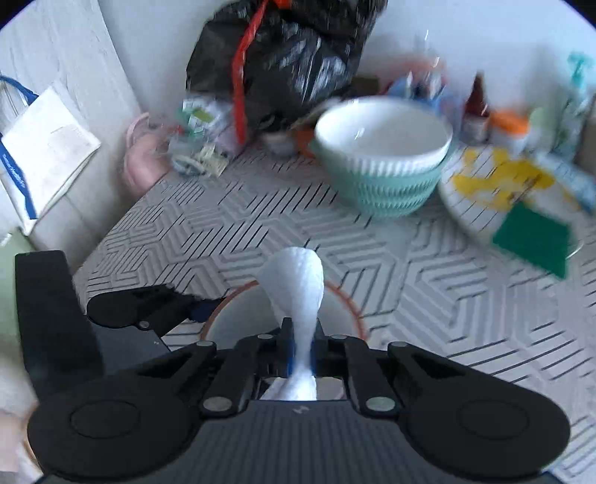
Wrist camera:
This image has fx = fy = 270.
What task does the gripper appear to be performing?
Wiping a plate
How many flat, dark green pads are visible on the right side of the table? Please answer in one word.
One
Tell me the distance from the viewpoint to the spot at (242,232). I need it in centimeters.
35.0cm.
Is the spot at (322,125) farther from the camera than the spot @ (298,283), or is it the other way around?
The spot at (322,125).
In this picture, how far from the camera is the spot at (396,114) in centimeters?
28.7cm.
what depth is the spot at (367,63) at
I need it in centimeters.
38.9cm.
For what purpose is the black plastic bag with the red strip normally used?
Holding rubbish
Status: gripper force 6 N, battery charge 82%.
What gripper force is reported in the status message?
6 N
